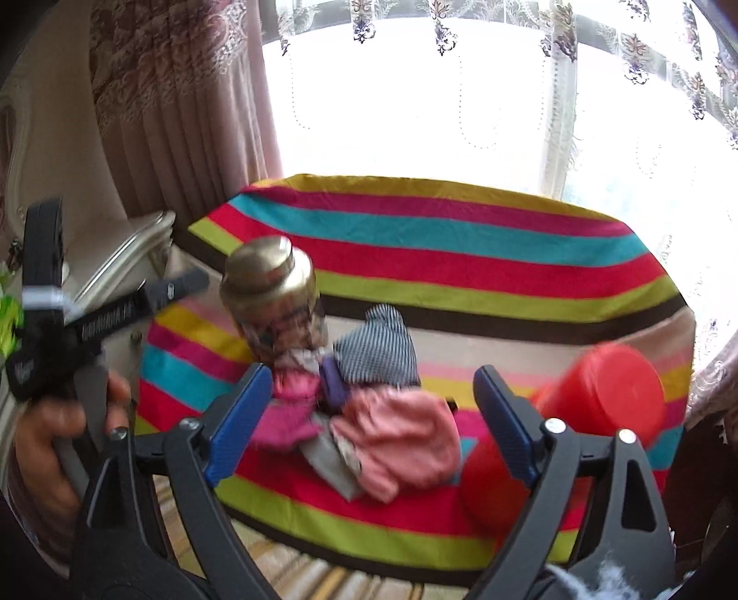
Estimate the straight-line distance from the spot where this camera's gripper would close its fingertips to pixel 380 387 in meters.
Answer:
0.212

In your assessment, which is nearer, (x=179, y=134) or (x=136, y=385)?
(x=136, y=385)

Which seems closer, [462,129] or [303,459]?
[303,459]

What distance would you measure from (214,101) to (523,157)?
2.076 ft

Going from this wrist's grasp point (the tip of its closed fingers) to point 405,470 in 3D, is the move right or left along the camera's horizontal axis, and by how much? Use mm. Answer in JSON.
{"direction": "right", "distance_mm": 34}

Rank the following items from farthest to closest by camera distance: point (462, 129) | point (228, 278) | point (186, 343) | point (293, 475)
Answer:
1. point (462, 129)
2. point (186, 343)
3. point (228, 278)
4. point (293, 475)

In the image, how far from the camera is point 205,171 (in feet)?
1.684

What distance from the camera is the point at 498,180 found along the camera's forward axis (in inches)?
20.90

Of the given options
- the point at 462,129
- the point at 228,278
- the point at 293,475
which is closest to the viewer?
the point at 293,475

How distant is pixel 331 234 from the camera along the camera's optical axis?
56.0 cm

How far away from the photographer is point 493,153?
500 mm

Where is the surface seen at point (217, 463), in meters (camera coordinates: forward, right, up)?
(0.062, -0.045, -0.050)

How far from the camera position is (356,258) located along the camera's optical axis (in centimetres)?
54.0

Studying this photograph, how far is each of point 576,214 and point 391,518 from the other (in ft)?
1.973

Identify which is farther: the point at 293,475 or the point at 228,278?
the point at 228,278

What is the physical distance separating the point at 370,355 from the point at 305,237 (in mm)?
320

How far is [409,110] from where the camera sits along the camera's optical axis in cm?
49.4

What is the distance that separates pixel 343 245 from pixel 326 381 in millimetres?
291

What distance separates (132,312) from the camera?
0.113 meters

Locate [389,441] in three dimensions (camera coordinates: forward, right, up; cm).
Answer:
(28.2, 1.8, -16.7)

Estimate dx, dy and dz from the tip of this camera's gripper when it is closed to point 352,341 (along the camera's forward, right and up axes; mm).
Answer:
(228, -27, -29)

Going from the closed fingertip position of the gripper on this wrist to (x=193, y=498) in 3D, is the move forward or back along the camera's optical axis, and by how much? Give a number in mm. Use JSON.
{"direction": "back", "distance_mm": 86}

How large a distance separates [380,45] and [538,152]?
38.7cm

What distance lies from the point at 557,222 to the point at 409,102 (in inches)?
14.91

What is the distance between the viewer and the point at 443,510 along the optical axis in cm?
24.1

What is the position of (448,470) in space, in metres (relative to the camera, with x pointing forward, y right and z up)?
(0.254, 0.081, -0.194)

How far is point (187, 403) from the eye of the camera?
13.67 inches
